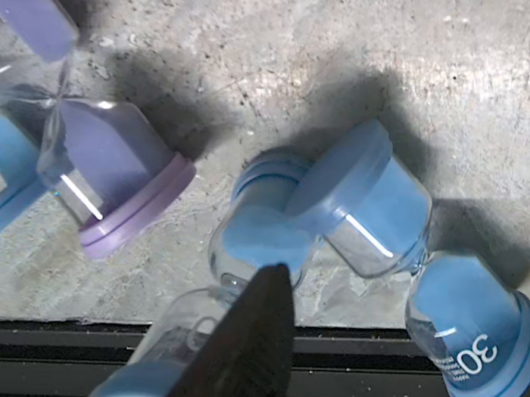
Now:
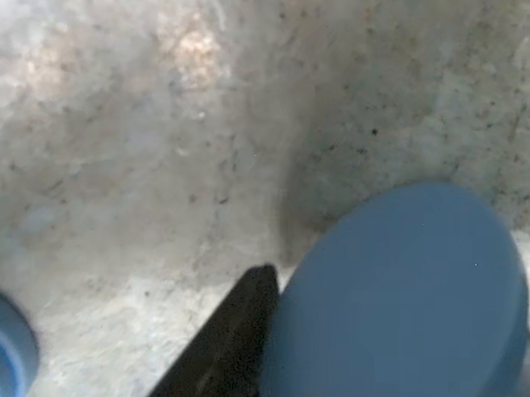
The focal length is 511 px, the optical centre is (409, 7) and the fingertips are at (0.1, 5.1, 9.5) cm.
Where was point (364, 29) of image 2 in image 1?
[450, 25]
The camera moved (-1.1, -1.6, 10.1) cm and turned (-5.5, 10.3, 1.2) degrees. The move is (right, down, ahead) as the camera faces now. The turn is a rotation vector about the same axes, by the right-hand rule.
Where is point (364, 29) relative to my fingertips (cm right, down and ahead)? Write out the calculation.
In image 1: (450, 25)
Lens distortion: small
Corrected for the turn = (450, 25) rotated by (5.5, -10.3, -1.2) degrees = (358, -24)
Shift in y = -24 - 29 = -53 px
Pixels from centre = -24 - 7 = -31 px
Depth = (focal length × move down - pixels from centre × move ahead) / shift = (511 × (-1.6) - (-31) × 10.1) / (-53) = (-817.6 - (-313.1)) / (-53) = -504.5 / (-53) = 9.5 cm
Right of the camera = (x - centre x) × depth / focal length = (364 - 409) × 9.5 / 511 = -0.8 cm
Down from the camera = (y - centre y) × depth / focal length = (29 - 7) × 9.5 / 511 = 0.4 cm
From the fingertips = (right, down, depth) - fingertips = (-0.8, 0.4, 9.5) - (0.1, 5.1, 9.5) = (-0.9, -4.7, 0.0) cm
If I closed now, would that point be between the fingertips? no
